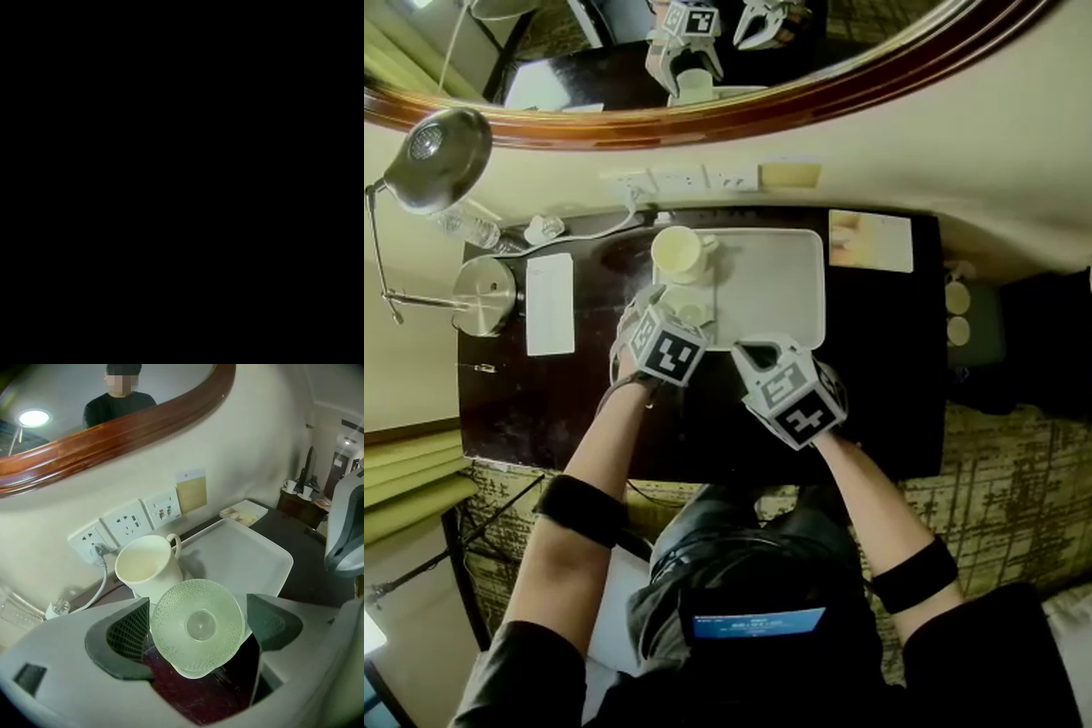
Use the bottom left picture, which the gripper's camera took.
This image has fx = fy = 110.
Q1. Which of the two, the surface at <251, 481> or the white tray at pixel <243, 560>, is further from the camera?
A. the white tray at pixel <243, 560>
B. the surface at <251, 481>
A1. B. the surface at <251, 481>

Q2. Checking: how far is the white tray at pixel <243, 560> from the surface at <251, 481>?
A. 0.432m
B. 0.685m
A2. A. 0.432m

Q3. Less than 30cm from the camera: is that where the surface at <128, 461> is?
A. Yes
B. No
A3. A. Yes

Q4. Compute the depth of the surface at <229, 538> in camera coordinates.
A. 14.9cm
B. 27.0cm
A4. B. 27.0cm

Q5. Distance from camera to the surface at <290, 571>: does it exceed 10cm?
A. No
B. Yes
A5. B. Yes

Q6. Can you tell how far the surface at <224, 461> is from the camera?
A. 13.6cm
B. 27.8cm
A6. B. 27.8cm

